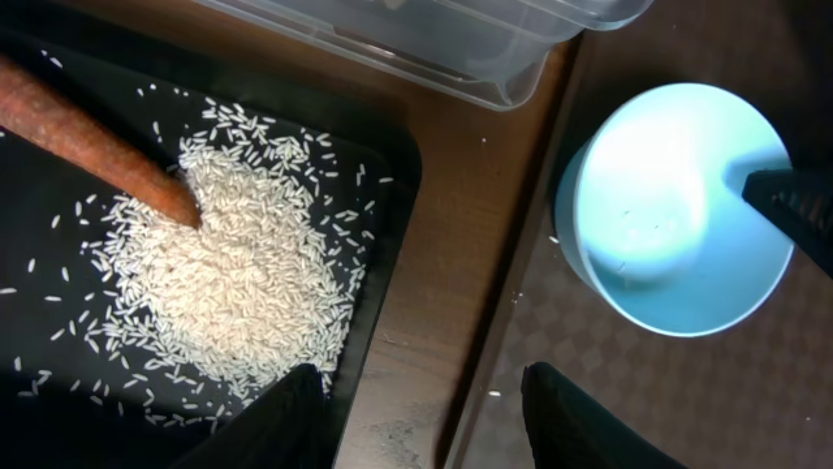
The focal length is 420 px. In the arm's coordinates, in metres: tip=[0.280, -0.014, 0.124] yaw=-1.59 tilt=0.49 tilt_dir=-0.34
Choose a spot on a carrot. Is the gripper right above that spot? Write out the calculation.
Carrot: pixel (39, 115)
Where the gripper would land: (377, 299)
Gap right in the image: about -0.148 m
Gap up in the image: about 0.084 m
Image right, in the arm's axes = (cos(yaw), sin(yaw)) = (cos(-1.59), sin(-1.59)) = (-0.019, -1.000)
Image up, in the arm's axes = (-sin(yaw), cos(yaw)) = (1.000, -0.019)
Move = gap right * image right + gap up * image up = -0.148 * (-0.019, -1.000) + 0.084 * (1.000, -0.019) = (0.087, 0.146) m
Target = tip + move = (0.280, -0.014) + (0.087, 0.146) = (0.367, 0.132) m
Length of the move = sqrt(0.087^2 + 0.146^2) = 0.170 m
Lined up (within 0.02 m)? 0.170 >= 0.02, so no
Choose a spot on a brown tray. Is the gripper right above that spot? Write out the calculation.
Brown tray: pixel (721, 395)
Where the gripper would land: (377, 299)
Gap right in the image: about 0.212 m
Gap up in the image: about -0.062 m
Image right, in the arm's axes = (cos(yaw), sin(yaw)) = (cos(-1.59), sin(-1.59)) = (-0.019, -1.000)
Image up, in the arm's axes = (-sin(yaw), cos(yaw)) = (1.000, -0.019)
Move = gap right * image right + gap up * image up = 0.212 * (-0.019, -1.000) + (-0.062) * (1.000, -0.019) = (-0.066, -0.211) m
Target = tip + move = (0.280, -0.014) + (-0.066, -0.211) = (0.214, -0.225) m
Length of the move = sqrt((-0.066)^2 + (-0.211)^2) = 0.221 m
Lined up (within 0.02 m)? 0.221 >= 0.02, so no
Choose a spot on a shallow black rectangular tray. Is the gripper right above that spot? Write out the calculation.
Shallow black rectangular tray: pixel (113, 60)
Where the gripper would land: (377, 299)
Gap right in the image: about -0.128 m
Gap up in the image: about 0.118 m
Image right, in the arm's axes = (cos(yaw), sin(yaw)) = (cos(-1.59), sin(-1.59)) = (-0.019, -1.000)
Image up, in the arm's axes = (-sin(yaw), cos(yaw)) = (1.000, -0.019)
Move = gap right * image right + gap up * image up = -0.128 * (-0.019, -1.000) + 0.118 * (1.000, -0.019) = (0.120, 0.126) m
Target = tip + move = (0.280, -0.014) + (0.120, 0.126) = (0.400, 0.112) m
Length of the move = sqrt(0.120^2 + 0.126^2) = 0.174 m
Lined up (within 0.02 m)? 0.174 >= 0.02, so no
